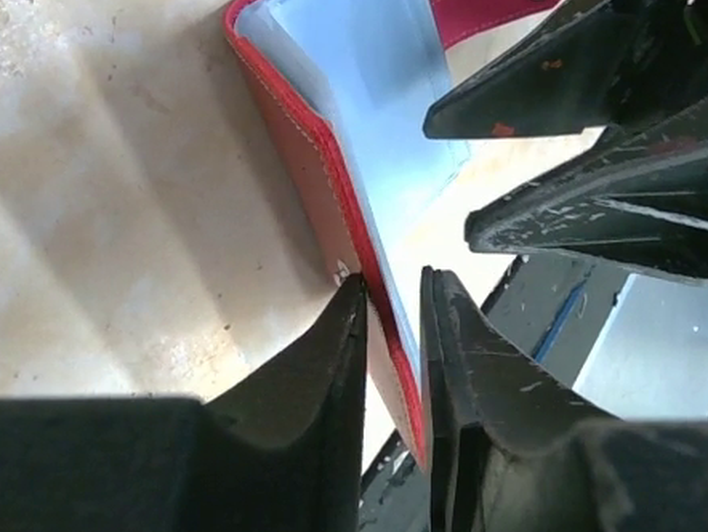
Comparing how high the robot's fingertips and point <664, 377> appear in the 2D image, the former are higher.
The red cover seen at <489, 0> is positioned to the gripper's right.
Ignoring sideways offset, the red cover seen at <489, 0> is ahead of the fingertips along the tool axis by 129 mm.
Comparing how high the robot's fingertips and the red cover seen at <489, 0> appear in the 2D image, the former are lower.
